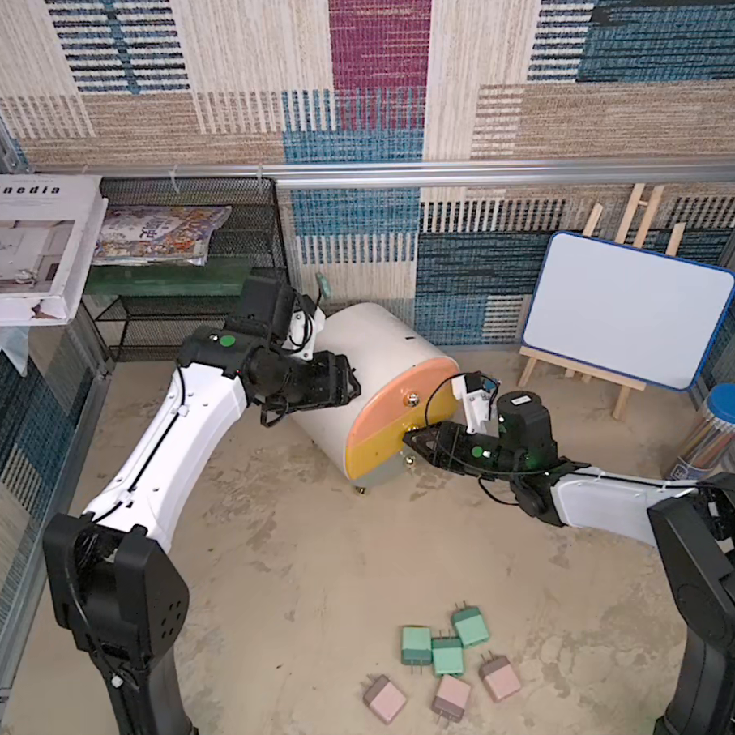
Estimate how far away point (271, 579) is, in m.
0.939
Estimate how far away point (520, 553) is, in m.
0.959
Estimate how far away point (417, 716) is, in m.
0.808
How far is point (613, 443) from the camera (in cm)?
111.6
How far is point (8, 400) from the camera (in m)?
0.963
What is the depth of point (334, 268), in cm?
112.4
